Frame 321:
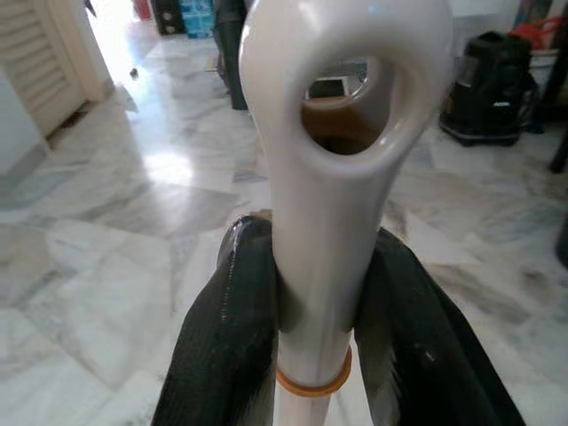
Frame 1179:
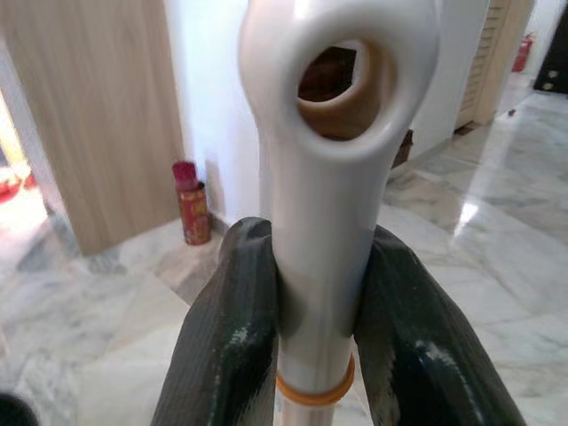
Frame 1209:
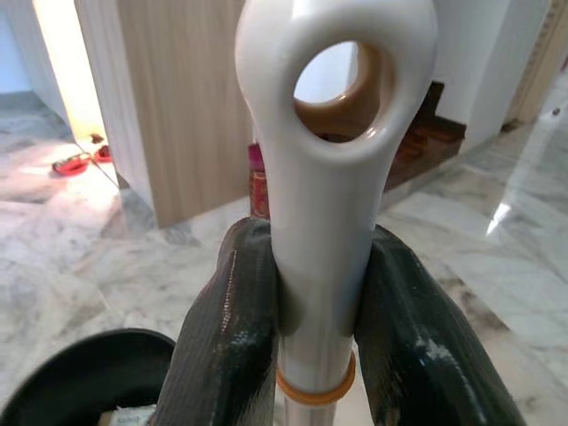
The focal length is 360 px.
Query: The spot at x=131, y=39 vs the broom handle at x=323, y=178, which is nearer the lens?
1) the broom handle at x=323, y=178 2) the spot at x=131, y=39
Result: 1)
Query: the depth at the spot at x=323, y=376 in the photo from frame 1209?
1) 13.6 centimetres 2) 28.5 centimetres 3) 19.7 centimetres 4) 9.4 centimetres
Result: 4)
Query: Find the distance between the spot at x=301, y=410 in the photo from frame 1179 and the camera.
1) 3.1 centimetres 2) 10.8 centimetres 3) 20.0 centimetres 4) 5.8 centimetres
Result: 2)
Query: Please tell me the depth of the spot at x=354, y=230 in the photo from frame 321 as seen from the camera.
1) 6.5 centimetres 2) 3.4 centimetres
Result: 1)
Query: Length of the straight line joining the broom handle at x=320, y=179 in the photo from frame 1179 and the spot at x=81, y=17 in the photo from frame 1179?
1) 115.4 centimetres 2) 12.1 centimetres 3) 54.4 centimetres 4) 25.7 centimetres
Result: 1)
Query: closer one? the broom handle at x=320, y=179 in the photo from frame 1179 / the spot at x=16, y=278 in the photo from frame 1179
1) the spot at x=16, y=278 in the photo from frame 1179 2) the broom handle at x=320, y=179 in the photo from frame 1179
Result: 2)
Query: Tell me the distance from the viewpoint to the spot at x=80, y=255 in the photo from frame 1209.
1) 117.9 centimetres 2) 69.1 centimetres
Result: 1)
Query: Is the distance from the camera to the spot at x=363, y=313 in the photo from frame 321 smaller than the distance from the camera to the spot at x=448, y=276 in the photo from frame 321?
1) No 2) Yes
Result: 2)
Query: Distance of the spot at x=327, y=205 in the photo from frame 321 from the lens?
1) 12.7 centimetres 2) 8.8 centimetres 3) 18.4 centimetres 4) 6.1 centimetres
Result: 4)
